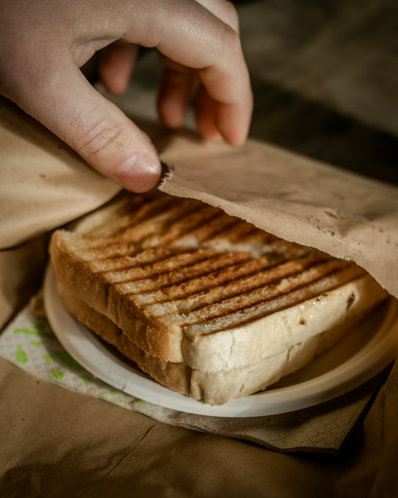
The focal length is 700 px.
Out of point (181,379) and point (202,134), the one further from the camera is point (202,134).
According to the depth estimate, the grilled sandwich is 290 mm from the camera.
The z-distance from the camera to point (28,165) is 307 mm.
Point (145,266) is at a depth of 306 mm.
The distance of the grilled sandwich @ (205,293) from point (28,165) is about 96 mm.
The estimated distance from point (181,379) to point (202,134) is 169 mm.
